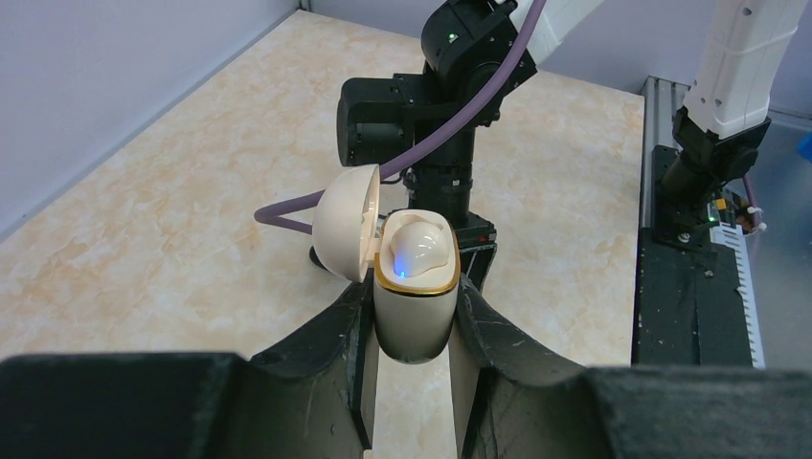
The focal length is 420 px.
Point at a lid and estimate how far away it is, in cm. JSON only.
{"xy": [345, 234], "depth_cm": 10.2}
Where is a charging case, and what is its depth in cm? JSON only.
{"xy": [414, 320], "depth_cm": 10.1}
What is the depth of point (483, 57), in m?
0.290
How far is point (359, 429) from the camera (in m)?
0.091
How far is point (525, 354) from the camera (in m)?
0.078
